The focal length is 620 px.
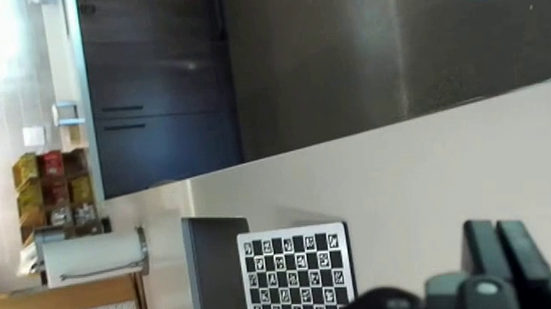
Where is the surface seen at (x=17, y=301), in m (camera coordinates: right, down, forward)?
(-0.950, 0.559, 2.487)

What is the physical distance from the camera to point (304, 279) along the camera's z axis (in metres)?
0.714

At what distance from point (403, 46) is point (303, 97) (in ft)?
2.739

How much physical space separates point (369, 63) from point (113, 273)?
1197 mm

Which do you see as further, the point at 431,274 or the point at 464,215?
the point at 431,274

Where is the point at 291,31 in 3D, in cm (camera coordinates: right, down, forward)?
(7.4, -51.0, 266.8)

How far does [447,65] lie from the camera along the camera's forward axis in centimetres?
171.0

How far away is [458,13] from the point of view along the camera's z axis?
1.633 meters

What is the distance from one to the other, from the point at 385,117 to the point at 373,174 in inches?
54.57

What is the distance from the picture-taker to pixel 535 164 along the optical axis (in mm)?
384

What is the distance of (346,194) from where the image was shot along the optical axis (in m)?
0.656

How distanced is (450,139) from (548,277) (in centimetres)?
35.7

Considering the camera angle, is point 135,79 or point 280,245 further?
point 135,79

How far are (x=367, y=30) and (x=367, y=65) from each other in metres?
0.109

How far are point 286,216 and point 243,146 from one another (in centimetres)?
215.7

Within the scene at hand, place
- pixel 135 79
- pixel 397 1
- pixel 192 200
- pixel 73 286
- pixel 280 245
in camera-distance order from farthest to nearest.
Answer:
pixel 135 79, pixel 73 286, pixel 397 1, pixel 192 200, pixel 280 245

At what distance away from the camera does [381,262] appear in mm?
596

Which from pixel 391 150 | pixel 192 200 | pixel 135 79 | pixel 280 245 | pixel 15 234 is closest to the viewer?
pixel 391 150

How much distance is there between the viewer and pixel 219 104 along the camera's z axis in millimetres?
2960

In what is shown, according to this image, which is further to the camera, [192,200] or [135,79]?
[135,79]

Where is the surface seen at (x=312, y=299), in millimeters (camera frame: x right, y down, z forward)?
(42, 165, 701)

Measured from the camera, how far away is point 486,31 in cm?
156.0

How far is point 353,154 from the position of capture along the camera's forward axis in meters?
0.633
